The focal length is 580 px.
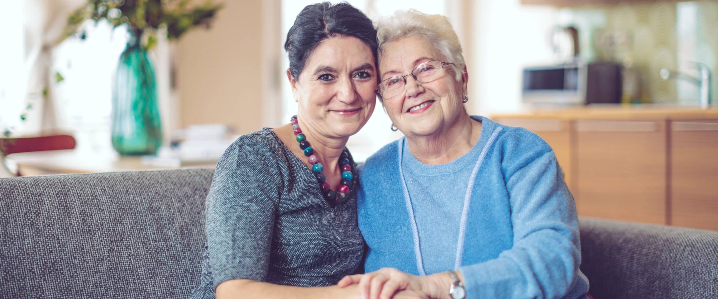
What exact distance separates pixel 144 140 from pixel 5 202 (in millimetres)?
1095

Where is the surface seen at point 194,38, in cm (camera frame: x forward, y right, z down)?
(388, -109, -74)

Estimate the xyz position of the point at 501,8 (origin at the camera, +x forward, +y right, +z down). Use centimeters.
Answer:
(520, 127, -126)

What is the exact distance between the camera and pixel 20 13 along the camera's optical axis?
313 cm

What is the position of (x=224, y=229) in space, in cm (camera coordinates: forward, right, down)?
(117, -27, 16)

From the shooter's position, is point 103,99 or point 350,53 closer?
point 350,53

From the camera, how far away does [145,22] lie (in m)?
2.35

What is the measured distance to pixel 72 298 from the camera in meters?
1.32

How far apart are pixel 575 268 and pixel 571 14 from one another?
3.89m

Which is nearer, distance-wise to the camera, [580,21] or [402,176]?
[402,176]

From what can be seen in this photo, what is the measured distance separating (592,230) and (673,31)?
313 cm

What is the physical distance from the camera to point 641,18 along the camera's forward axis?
4285 millimetres

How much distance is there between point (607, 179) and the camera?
143 inches

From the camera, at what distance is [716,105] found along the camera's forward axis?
3.84 metres

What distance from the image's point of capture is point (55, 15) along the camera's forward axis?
3.26 meters

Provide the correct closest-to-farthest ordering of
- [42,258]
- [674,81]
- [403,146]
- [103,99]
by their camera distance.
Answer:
1. [42,258]
2. [403,146]
3. [103,99]
4. [674,81]

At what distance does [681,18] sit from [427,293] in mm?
3811

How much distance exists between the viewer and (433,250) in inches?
54.1

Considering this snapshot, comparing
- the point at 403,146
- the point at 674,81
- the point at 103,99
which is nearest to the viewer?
the point at 403,146

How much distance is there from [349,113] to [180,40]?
2.73 metres

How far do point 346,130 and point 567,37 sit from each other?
351 centimetres

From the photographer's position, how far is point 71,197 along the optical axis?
54.8 inches

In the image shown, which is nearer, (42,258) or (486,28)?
(42,258)
